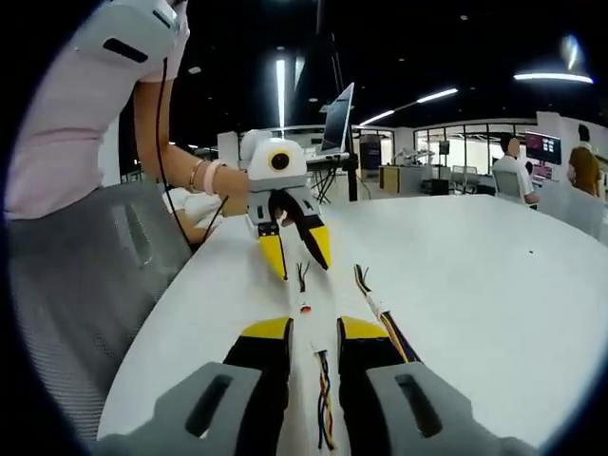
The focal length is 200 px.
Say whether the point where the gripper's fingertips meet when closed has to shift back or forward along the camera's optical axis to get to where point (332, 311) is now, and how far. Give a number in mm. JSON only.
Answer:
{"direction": "forward", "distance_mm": 53}

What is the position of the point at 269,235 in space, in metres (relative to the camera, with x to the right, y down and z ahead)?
(-0.043, 0.004, 0.211)

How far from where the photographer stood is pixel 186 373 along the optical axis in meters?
0.11

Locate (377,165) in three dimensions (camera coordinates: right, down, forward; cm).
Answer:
(191.2, -186.0, 525.5)

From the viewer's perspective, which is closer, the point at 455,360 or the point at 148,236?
the point at 455,360

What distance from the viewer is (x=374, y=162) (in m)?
5.24

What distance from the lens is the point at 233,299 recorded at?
20.4cm

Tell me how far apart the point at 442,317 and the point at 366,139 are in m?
5.78

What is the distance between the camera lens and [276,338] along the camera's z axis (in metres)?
0.09

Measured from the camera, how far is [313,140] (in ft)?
17.43

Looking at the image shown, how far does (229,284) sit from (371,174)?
5.66m

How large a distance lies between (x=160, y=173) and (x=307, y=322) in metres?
0.36

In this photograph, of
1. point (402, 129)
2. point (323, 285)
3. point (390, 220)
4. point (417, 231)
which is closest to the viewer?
point (323, 285)

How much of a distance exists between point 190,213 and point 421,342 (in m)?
0.94

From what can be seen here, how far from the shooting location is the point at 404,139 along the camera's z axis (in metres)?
5.07

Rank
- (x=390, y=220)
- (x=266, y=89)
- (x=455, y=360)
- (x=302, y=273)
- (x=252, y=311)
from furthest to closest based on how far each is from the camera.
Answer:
(x=266, y=89) > (x=390, y=220) > (x=302, y=273) > (x=252, y=311) > (x=455, y=360)

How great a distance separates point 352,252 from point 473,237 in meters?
0.25

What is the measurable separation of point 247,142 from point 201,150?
610.1 centimetres

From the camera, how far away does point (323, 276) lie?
0.24 metres

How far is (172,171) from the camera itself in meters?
0.29

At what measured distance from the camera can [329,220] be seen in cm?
46.1

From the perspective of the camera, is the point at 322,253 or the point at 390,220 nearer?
the point at 322,253

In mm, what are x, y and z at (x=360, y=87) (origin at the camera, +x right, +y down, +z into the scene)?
(1059, -3012, 3335)

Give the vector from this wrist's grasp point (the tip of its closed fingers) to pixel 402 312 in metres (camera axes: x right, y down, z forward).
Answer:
(0.076, 0.020, 0.037)

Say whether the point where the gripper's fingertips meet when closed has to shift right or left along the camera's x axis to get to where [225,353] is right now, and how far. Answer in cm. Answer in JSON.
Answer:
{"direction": "left", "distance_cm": 8.0}

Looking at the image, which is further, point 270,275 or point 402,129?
point 402,129

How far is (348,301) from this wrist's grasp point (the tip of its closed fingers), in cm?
7.1
